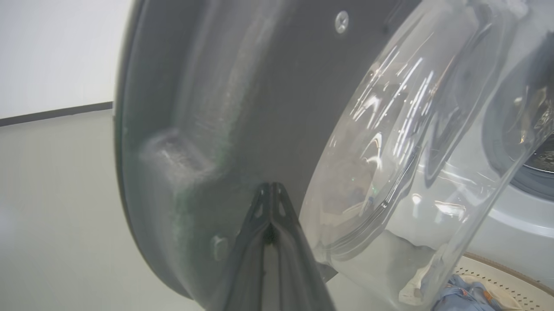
Seen from the camera, the point at (x=474, y=296) lies at a depth of 435 mm.
The Euclidean distance from the point at (x=511, y=263) to the point at (x=465, y=291) measures 158 mm.
Relative to the camera, the point at (x=465, y=291) sits at a depth of 437 mm.
Measured in 3D, the distance from the point at (x=507, y=255) to the point at (x=461, y=279) is 119 mm.
The distance between the camera and the point at (x=507, y=255) comes out to 465 mm.
The camera sees the point at (x=487, y=233) at a depth of 463 mm.
